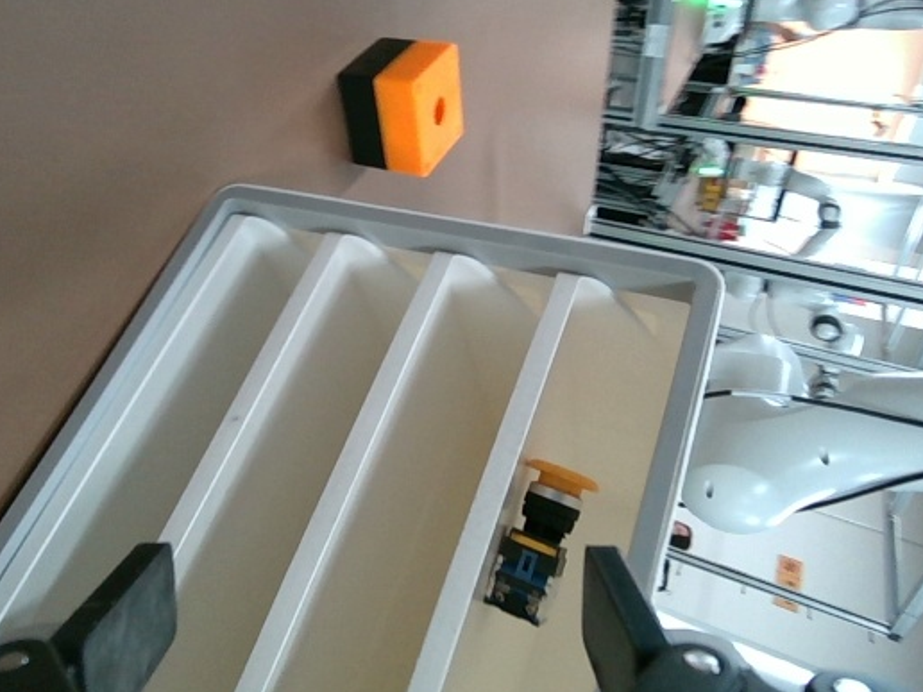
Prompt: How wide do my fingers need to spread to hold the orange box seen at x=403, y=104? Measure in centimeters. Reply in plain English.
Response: For the orange box seen at x=403, y=104, the width is 9.5 centimeters.

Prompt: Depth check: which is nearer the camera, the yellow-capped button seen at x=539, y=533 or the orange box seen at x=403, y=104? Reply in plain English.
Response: Between the yellow-capped button seen at x=539, y=533 and the orange box seen at x=403, y=104, the one that comes first in depth is the yellow-capped button.

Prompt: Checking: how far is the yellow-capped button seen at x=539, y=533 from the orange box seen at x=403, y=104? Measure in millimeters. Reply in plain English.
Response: In the real scene, the yellow-capped button seen at x=539, y=533 and the orange box seen at x=403, y=104 are separated by 307 millimeters, point to point.

